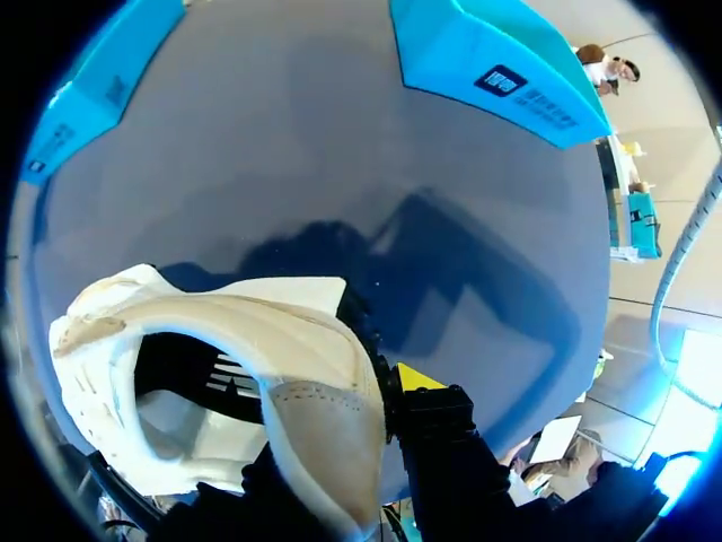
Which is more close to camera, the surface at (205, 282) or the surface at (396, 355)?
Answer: the surface at (205, 282)
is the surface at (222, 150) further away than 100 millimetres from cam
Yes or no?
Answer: yes
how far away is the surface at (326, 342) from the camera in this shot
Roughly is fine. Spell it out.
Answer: eighty millimetres
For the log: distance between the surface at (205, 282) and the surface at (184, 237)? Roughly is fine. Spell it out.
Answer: fifty-three millimetres
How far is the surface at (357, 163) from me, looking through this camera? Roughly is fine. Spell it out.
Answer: two hundred twenty-two millimetres
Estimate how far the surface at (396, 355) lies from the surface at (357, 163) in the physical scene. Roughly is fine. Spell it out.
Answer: two hundred nine millimetres
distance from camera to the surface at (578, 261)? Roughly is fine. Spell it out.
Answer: three hundred sixty-two millimetres
